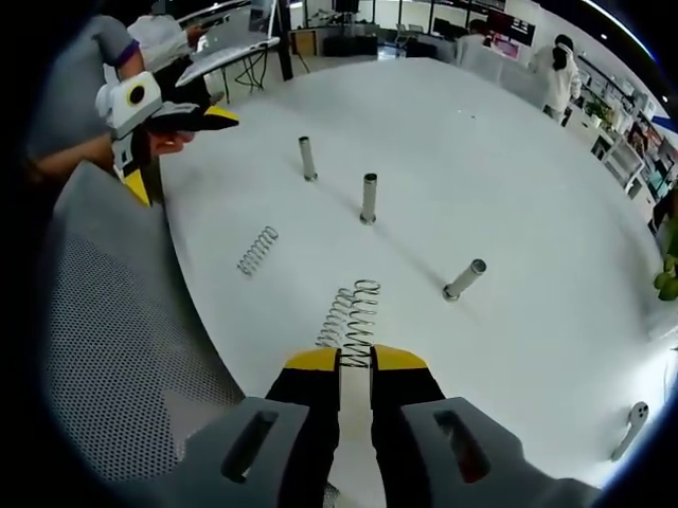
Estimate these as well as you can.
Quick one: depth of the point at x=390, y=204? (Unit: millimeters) 240 millimeters
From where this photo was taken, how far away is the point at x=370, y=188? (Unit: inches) 7.4 inches
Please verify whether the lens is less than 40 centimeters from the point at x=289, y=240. Yes
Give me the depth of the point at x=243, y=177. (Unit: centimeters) 27.4 centimeters
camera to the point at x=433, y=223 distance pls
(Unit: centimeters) 22.5 centimeters
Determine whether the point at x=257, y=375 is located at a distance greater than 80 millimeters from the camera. Yes
